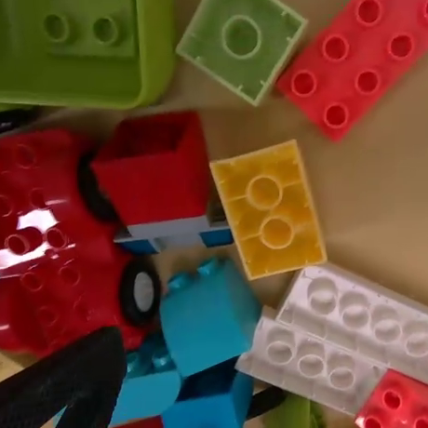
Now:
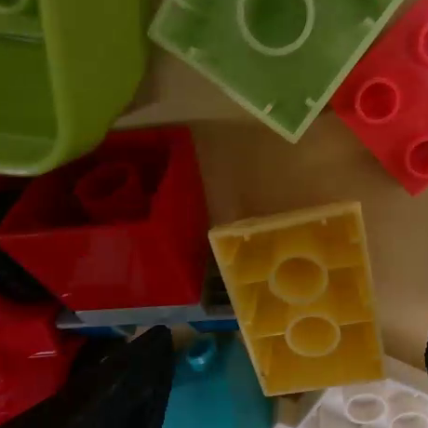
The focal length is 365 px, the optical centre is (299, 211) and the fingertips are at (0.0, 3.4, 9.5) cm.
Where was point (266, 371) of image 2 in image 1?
[249, 260]
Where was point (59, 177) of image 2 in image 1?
[120, 138]
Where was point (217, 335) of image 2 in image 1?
[217, 253]
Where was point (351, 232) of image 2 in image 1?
[292, 157]
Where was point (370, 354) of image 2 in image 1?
[313, 243]
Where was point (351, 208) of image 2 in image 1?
[290, 142]
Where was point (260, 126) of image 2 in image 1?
[238, 106]
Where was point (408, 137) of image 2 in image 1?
[324, 104]
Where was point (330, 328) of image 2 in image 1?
[287, 228]
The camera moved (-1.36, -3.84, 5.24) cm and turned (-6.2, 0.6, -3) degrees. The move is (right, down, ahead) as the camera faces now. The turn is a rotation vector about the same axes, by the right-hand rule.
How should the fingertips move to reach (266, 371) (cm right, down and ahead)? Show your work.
Same point in image 1: (249, 260)
Lens distortion: small
Without the rotation = (249, 260) rotated by (6.2, -0.6, 3) degrees = (244, 218)
Parallax in y = 218 - 371 = -153 px
Pixels from centre = 218 - 211 = 7 px
Depth = (focal length * move down - pixels from centre * move ahead) / parallax = (365 * (-3.84) - 7 * 5.24) / (-153) = (-1401.6 - 36.68) / (-153) = -1438.28 / (-153) = 9.4 cm
Right of the camera = (x - centre x) * depth / focal length = (266 - 299) * 9.4 / 365 = -0.8 cm
Down from the camera = (y - centre y) * depth / focal length = (371 - 211) * 9.4 / 365 = 4.1 cm
Offset = (right, down, depth) - fingertips = (-0.8, 4.1, 9.4) - (0.0, 3.4, 9.5) = (-0.8, 0.7, -0.1) cm
Would the fingertips close on that exact spot? yes
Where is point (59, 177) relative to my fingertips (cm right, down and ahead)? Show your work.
Same point in image 1: (120, 138)
Lens distortion: small
Without the rotation = (120, 138) rotated by (6.2, -0.6, 3) degrees = (115, 86)
Parallax in y = 86 - 177 = -91 px
Pixels from centre = 86 - 211 = -125 px
Depth = (focal length * move down - pixels from centre * move ahead) / parallax = (365 * (-3.84) - (-125) * 5.24) / (-91) = (-1401.6 - (-655)) / (-91) = -746.6 / (-91) = 8.2 cm
Right of the camera = (x - centre x) * depth / focal length = (59 - 299) * 8.2 / 365 = -5.4 cm
Down from the camera = (y - centre y) * depth / focal length = (177 - 211) * 8.2 / 365 = -0.8 cm
Offset = (right, down, depth) - fingertips = (-5.4, -0.8, 8.2) - (0.0, 3.4, 9.5) = (-5.4, -4.2, -1.3) cm
Would the fingertips close on that exact spot? no
